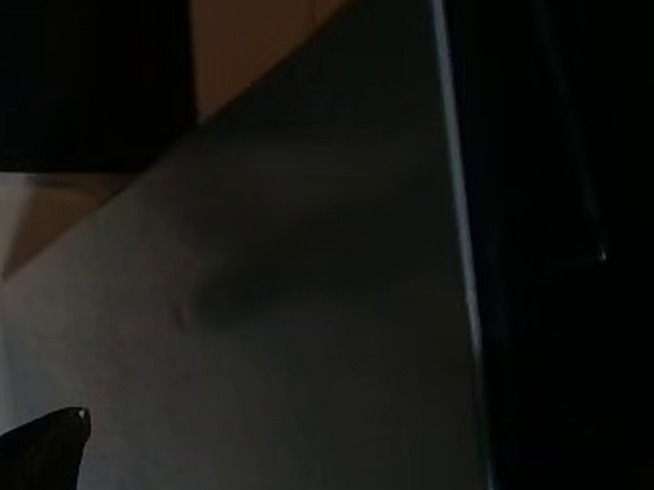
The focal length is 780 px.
Need the farther of the surface at (45, 423) and the surface at (29, 217) from the camera.
surface at (29, 217)
Depth to the surface at (53, 215), please. Give it in centimetres. A rough figure will do. Number only.
94
What is the distance between the camera and the surface at (14, 213)? Give it in centimetres. A rough figure will do. Number only.
91
Estimate, in the real 3D scene, the distance from the surface at (45, 423) to the surface at (14, 213). Give it in centimetres. A rough figure will do. Number only.
88
